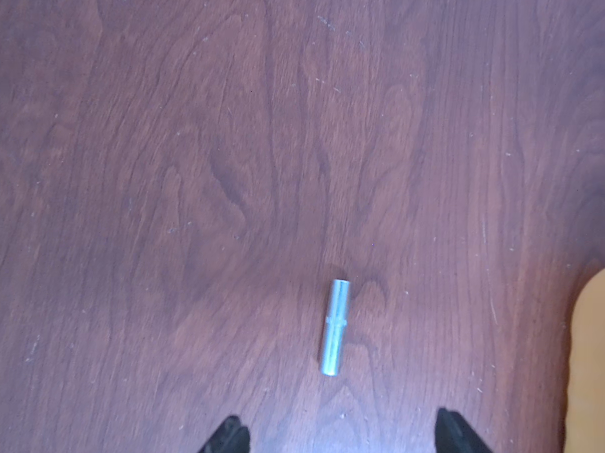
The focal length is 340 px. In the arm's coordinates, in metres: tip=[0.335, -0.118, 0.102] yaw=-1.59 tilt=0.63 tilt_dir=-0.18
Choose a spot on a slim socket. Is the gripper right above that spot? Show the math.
Slim socket: at (336, 328)
Where the gripper would land: (330, 354)
Error right in the image ≈ 0.003 m
Error up in the image ≈ 0.012 m
Image right, in the arm's axes = (cos(yaw), sin(yaw)) = (cos(-1.59), sin(-1.59)) = (-0.019, -1.000)
Image up, in the arm's axes = (-sin(yaw), cos(yaw)) = (1.000, -0.019)
Move = error right × image right + error up × image up = 0.003 × (-0.019, -1.000) + 0.012 × (1.000, -0.019) = (0.012, -0.003) m
New position = tip + move = (0.335, -0.118) + (0.012, -0.003) = (0.347, -0.121) m
Length of the move = √(0.012² + (-0.003)²) = 0.012 m
Lined up (within 0.02 m)? 0.012 < 0.02, so yes
